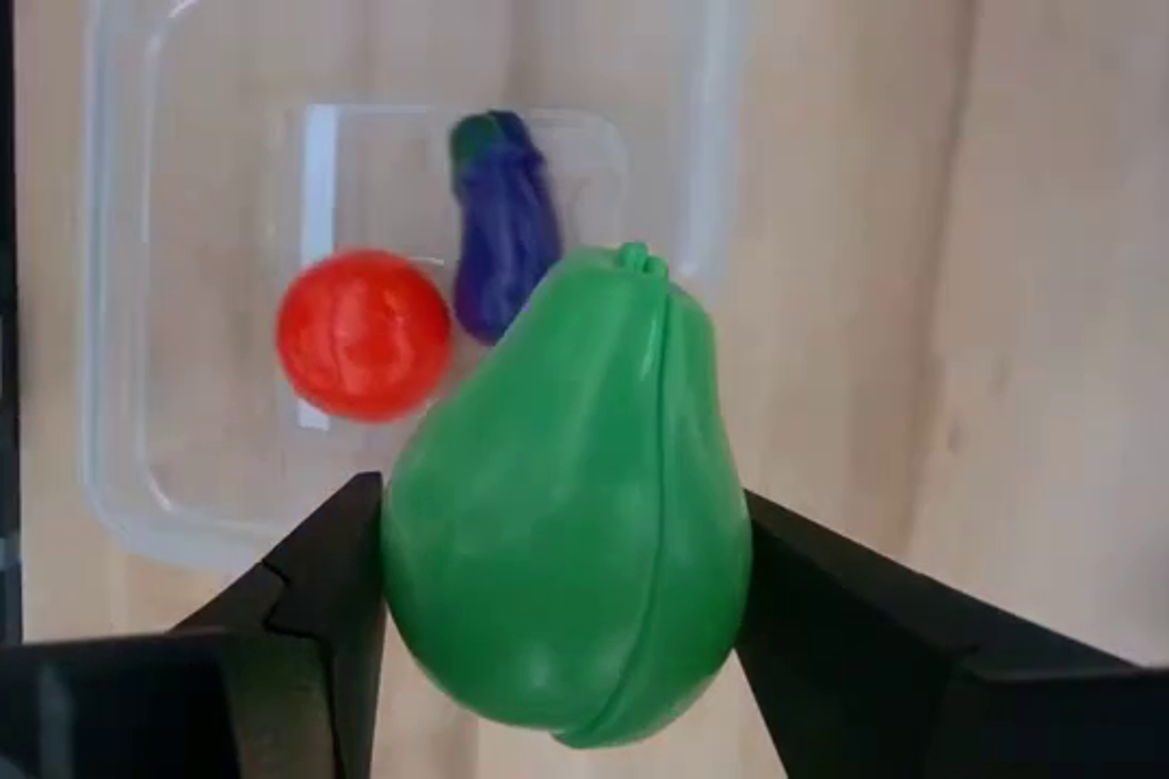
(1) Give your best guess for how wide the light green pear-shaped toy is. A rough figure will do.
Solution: about 0.05m
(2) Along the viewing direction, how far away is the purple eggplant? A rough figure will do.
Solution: about 0.21m
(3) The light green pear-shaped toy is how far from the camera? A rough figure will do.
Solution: about 0.08m
